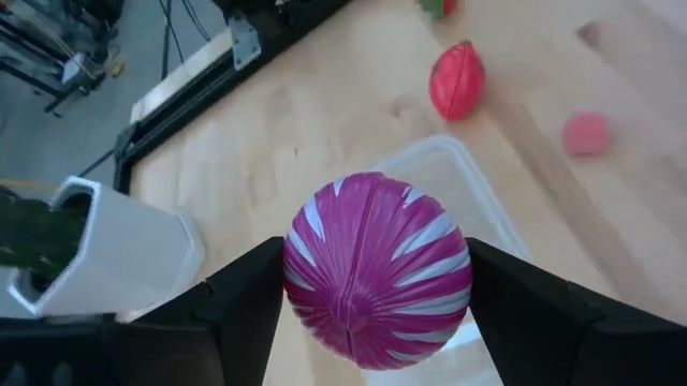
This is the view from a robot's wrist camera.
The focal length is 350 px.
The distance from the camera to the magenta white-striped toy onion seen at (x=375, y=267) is 82 mm.
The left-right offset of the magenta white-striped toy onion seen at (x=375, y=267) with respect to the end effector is 3 mm to the left.
